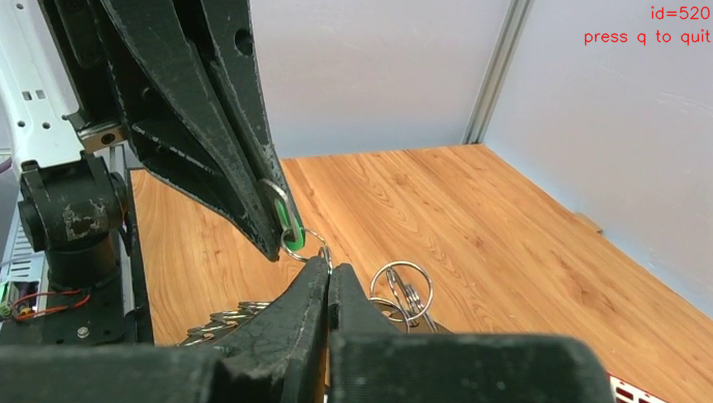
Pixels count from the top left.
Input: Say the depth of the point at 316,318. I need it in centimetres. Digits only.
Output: 9.3
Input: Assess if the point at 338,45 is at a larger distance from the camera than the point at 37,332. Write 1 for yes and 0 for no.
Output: 1
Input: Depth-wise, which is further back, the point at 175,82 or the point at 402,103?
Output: point at 402,103
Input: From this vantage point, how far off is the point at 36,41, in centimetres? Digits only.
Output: 39.9
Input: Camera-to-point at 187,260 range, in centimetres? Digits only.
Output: 53.6
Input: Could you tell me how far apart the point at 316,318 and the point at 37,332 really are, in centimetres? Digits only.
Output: 45.2
